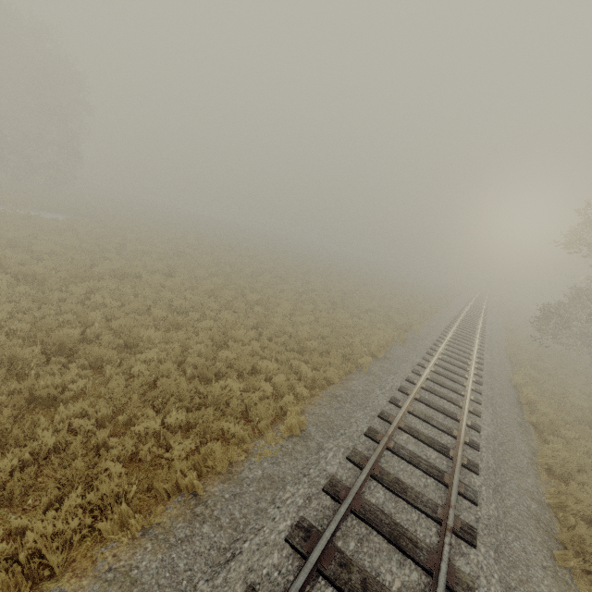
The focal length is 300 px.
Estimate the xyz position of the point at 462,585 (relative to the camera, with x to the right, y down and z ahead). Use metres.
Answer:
(2.43, 4.24, 4.33)

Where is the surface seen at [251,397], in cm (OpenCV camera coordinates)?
(-116, 263, 768)

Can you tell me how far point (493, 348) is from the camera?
19.8 m

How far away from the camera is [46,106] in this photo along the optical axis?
30.5m

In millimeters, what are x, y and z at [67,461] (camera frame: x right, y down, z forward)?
(-3960, 2868, 5141)

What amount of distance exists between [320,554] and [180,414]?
389 cm

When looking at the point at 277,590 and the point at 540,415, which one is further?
the point at 540,415

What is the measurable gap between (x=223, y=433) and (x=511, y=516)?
6.38 metres

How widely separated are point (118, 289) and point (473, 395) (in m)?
15.3

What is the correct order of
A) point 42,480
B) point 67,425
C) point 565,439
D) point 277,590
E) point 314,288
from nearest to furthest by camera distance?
point 277,590 → point 42,480 → point 67,425 → point 565,439 → point 314,288

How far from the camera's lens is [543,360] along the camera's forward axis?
2088 centimetres

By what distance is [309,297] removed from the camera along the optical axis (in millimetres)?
18938

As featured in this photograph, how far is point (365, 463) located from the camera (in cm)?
613

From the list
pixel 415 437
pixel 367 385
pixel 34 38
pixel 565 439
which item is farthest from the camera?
pixel 34 38

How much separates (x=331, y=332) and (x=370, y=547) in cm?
1034

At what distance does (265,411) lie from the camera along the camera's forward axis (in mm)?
7539

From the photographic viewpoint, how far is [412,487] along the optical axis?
5875 millimetres

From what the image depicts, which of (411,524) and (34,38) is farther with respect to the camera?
(34,38)

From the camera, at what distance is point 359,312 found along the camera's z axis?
18.8 metres

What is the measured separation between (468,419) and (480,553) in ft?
15.6

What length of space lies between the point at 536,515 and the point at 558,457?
3.45 metres

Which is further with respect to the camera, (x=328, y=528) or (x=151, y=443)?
(x=151, y=443)
